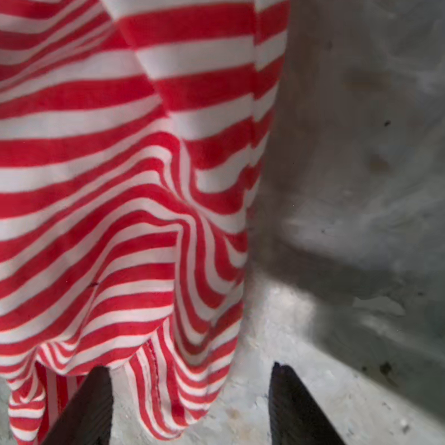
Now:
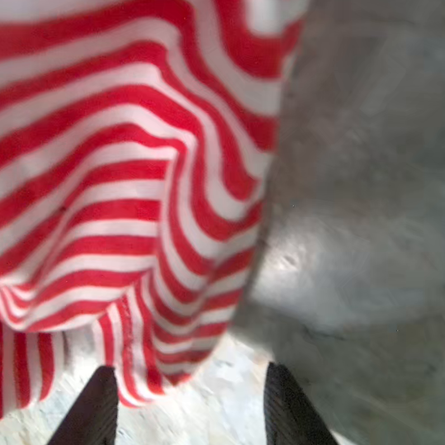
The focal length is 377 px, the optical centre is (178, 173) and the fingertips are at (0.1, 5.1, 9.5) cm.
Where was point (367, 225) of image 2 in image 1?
[301, 325]
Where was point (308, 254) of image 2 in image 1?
[262, 340]
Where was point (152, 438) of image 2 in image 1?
out of view
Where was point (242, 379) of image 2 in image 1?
[222, 429]
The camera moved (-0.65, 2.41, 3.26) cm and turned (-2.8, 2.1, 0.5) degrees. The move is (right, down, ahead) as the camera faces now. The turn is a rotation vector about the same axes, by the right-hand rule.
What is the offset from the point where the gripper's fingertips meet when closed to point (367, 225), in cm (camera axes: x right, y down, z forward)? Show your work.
Match in image 1: (301, 325)
Lens distortion: small
Without the rotation = (301, 325) rotated by (2.8, -2.1, -0.5) degrees = (285, 301)
Parallax in x = 285 - 367 = -82 px
Pixels from centre = 285 - 178 = 107 px
Depth = (focal length * move right - pixels from centre * move ahead) / parallax = (377 * (-0.65) - 107 * 3.26) / (-82) = (-245.05 - 348.82) / (-82) = -593.87 / (-82) = 7.2 cm
Right of the camera = (x - centre x) * depth / focal length = (367 - 178) * 7.2 / 377 = 3.6 cm
Down from the camera = (y - centre y) * depth / focal length = (225 - 173) * 7.2 / 377 = 1.0 cm
From the fingertips = (right, down, depth) - fingertips = (3.6, 1.0, 7.2) - (0.1, 5.1, 9.5) = (3.5, -4.1, -2.3) cm
Between the fingers? no
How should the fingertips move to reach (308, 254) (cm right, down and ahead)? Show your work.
Match in image 1: (262, 340)
Lens distortion: small, but non-square pixels can throw off triangulation
Depth: about 8.4 cm
Right of the camera = (x - centre x) * depth / focal length = (308 - 178) * 8.4 / 377 = 2.9 cm
Down from the camera = (y - centre y) * depth / focal length = (254 - 173) * 8.4 / 377 = 1.8 cm
From the fingertips = (right, down, depth) - fingertips = (2.9, 1.8, 8.4) - (0.1, 5.1, 9.5) = (2.8, -3.3, -1.1) cm
Between the fingers? no
